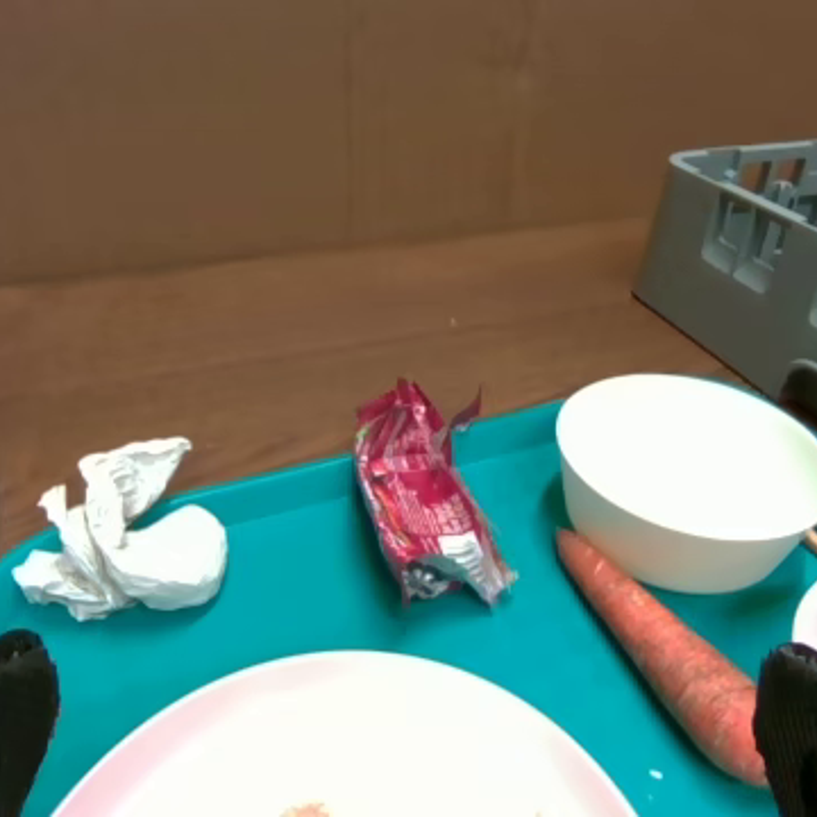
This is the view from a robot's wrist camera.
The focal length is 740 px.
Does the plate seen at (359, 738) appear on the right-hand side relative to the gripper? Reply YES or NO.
NO.
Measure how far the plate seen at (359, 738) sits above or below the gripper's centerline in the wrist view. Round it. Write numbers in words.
Down five inches.
